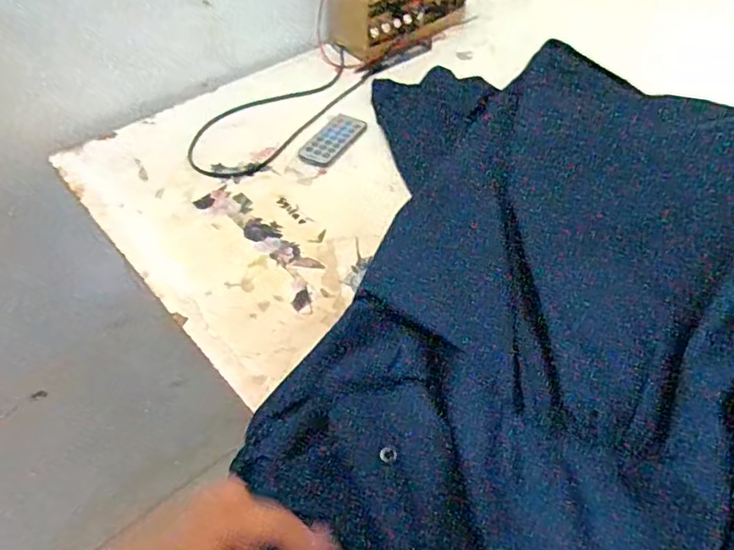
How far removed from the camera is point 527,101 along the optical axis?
1.967ft

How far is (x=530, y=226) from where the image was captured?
46.7cm

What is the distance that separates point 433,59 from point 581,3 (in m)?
0.29

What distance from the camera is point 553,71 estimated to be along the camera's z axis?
62.0 cm

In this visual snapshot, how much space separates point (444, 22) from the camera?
75.9 centimetres

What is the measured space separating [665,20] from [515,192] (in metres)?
0.51

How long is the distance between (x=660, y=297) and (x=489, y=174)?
18.5 cm

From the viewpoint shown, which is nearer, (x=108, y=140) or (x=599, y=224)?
(x=599, y=224)

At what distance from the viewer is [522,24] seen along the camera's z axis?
77.5 centimetres

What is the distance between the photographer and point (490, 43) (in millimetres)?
744

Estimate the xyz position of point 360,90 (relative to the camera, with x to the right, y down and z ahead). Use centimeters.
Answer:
(-0.5, -21.6, 66.9)

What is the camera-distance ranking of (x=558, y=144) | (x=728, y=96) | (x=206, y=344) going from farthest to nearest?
(x=728, y=96), (x=558, y=144), (x=206, y=344)

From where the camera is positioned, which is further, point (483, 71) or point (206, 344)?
point (483, 71)

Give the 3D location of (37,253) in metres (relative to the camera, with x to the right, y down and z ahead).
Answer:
(-0.372, -0.022, 0.665)

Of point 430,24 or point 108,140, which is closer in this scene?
point 108,140

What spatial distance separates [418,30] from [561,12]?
0.765 feet

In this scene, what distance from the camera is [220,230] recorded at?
0.55m

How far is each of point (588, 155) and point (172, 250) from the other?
1.329 feet

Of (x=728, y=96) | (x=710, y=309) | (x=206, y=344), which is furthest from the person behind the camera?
(x=728, y=96)

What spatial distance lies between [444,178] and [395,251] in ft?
0.32

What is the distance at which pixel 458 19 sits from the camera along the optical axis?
2.519 feet

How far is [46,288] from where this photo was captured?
70.6cm

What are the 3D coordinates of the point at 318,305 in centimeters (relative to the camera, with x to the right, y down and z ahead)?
(-4.0, 2.8, 47.8)
